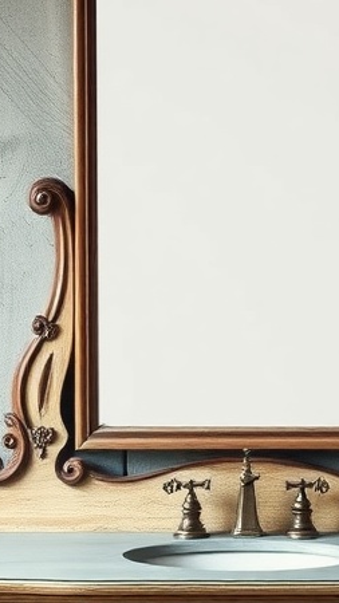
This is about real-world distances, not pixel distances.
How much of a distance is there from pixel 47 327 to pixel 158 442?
1.13 feet

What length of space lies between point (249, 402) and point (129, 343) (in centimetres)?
29

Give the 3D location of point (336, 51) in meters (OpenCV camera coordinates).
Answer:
(0.36, -0.53, 3.12)

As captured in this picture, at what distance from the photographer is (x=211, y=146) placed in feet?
10.3

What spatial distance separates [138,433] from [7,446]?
28 centimetres

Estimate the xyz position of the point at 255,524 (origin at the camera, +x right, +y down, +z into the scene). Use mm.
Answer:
(179, 466, 2988)

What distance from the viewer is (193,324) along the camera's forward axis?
3127mm

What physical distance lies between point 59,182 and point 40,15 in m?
0.37

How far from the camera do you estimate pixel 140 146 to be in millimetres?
3142

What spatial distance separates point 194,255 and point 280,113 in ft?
1.16

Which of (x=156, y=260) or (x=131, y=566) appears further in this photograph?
(x=156, y=260)

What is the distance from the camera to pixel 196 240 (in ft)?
10.3

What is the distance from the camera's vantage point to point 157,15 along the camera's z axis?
3142 mm

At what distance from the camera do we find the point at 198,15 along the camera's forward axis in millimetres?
3134

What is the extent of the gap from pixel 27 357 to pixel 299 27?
2.99 feet

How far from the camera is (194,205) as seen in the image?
314cm

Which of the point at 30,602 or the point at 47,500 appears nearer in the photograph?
the point at 30,602

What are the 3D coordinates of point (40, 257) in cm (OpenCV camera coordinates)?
(-28, -9, 318)

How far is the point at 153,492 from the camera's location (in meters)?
3.08

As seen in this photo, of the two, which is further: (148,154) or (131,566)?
(148,154)

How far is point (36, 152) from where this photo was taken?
3.19 metres
